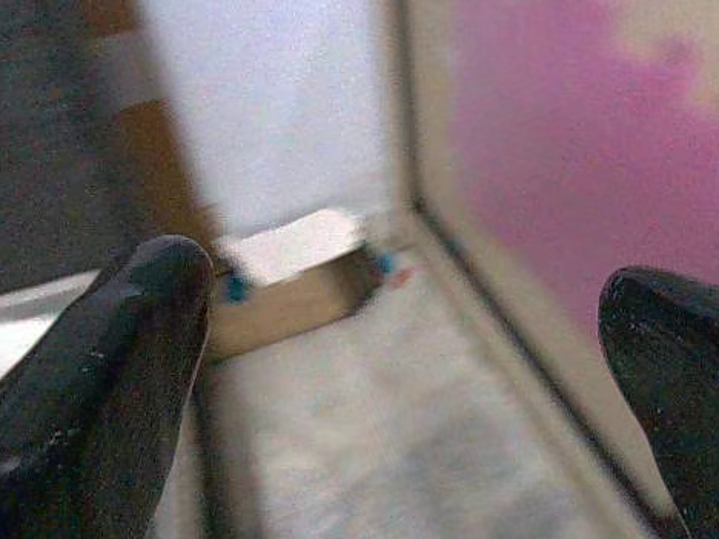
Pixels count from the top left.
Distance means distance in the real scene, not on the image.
the point at (441, 82) to the point at (690, 383) straight line - 89.1 cm
depth to the point at (397, 266) - 126.9 cm
point-to-point distance the point at (106, 295)–the point at (555, 466) - 89.4 cm
camera range to the point at (440, 83) - 92.3 cm
the point at (441, 82) z-depth - 91.5 cm
